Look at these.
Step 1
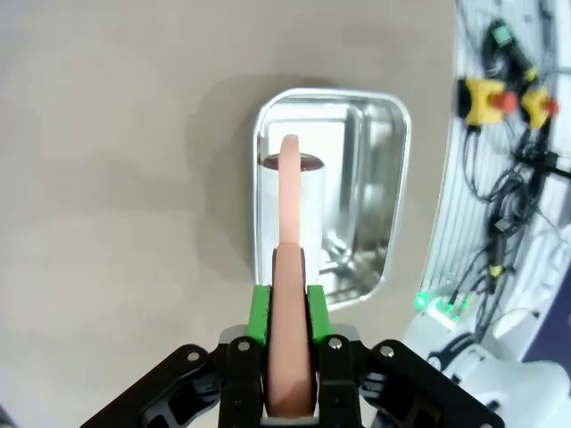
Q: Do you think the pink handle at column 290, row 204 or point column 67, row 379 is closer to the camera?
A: pink handle at column 290, row 204
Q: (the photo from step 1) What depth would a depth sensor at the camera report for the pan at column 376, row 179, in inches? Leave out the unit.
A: 11.2
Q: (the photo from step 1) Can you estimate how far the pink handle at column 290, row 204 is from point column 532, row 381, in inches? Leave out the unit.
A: 22.8
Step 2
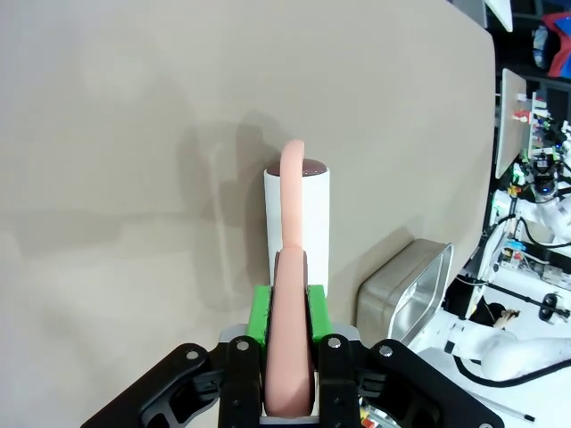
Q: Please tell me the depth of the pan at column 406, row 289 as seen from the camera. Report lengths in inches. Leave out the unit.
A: 13.1
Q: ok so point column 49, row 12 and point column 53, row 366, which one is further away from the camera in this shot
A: point column 53, row 366
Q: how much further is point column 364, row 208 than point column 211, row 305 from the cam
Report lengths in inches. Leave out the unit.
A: 4.2
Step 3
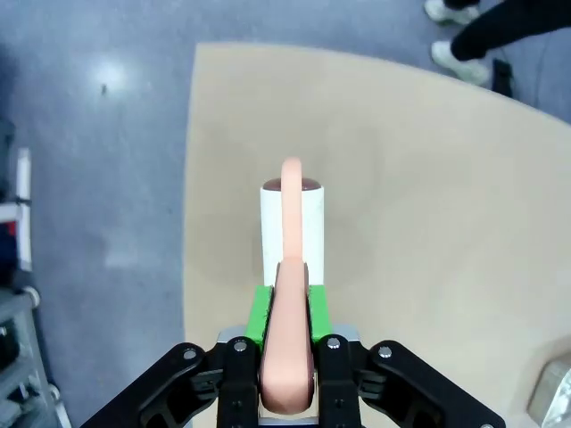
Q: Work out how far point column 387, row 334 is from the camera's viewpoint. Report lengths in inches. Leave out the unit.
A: 12.6
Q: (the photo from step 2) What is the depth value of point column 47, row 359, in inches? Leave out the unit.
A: 5.5
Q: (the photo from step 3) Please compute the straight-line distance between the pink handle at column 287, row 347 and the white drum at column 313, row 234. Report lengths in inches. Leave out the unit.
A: 3.8
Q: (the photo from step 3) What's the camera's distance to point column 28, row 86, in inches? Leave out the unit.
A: 37.7
